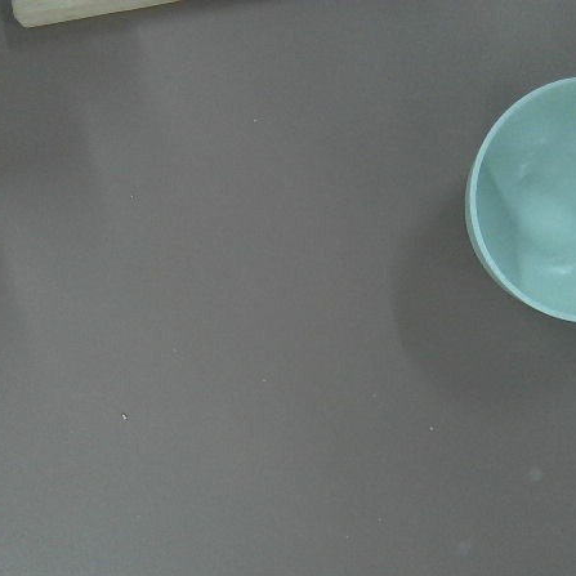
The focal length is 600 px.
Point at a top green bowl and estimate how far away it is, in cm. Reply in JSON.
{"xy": [567, 187], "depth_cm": 37.5}
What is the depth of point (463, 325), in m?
0.38
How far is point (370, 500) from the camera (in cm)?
37.6
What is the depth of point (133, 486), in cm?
37.6
